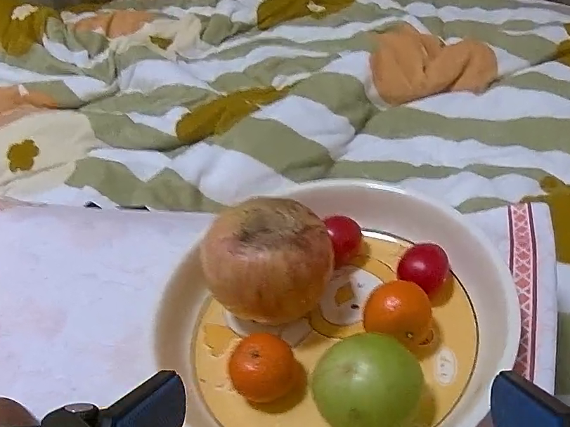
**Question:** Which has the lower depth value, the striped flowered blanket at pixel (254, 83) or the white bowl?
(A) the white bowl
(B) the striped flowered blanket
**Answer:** A

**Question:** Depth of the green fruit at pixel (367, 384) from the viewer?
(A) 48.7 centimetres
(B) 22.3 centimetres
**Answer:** B

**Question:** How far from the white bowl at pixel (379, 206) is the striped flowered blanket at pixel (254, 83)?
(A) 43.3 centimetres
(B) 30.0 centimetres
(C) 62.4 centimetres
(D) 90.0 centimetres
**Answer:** C

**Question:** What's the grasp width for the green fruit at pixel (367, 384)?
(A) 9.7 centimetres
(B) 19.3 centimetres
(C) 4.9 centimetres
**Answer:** C

